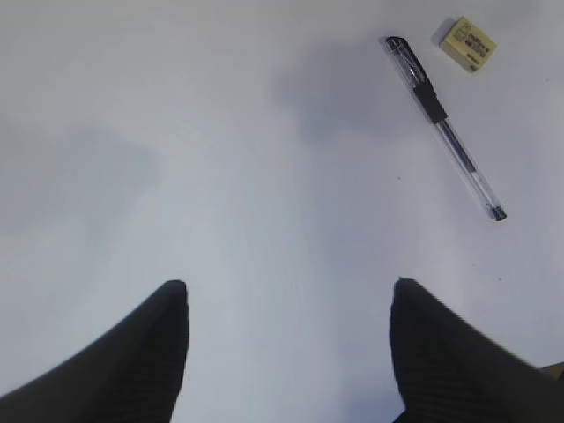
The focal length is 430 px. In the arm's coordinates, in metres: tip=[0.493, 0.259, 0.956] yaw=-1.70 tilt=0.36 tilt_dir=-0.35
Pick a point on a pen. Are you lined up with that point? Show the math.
Pen: at (410, 68)
Going straight down, the gripper lands at: (264, 238)
Gap right in the image: about 0.099 m
Gap up in the image: about 0.120 m
Image right, in the arm's axes = (cos(yaw), sin(yaw)) = (cos(-1.70), sin(-1.70)) = (-0.129, -0.992)
Image up, in the arm's axes = (-sin(yaw), cos(yaw)) = (0.992, -0.129)
Move = gap right * image right + gap up * image up = 0.099 * (-0.129, -0.992) + 0.120 * (0.992, -0.129) = (0.106, -0.114) m
New position = tip + move = (0.493, 0.259) + (0.106, -0.114) = (0.599, 0.145) m
Distance to move = sqrt(0.106^2 + (-0.114)^2) = 0.156 m
Lined up (within 0.02 m)? 0.156 >= 0.02, so no
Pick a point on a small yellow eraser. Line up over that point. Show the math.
Small yellow eraser: at (467, 44)
Going straight down, the gripper lands at: (264, 238)
Gap right in the image: about 0.138 m
Gap up in the image: about 0.136 m
Image right, in the arm's axes = (cos(yaw), sin(yaw)) = (cos(-1.70), sin(-1.70)) = (-0.129, -0.992)
Image up, in the arm's axes = (-sin(yaw), cos(yaw)) = (0.992, -0.129)
Move = gap right * image right + gap up * image up = 0.138 * (-0.129, -0.992) + 0.136 * (0.992, -0.129) = (0.117, -0.154) m
New position = tip + move = (0.493, 0.259) + (0.117, -0.154) = (0.610, 0.105) m
Distance to move = sqrt(0.117^2 + (-0.154)^2) = 0.193 m
Lined up before moving (within 0.02 m)? 0.193 >= 0.02, so no
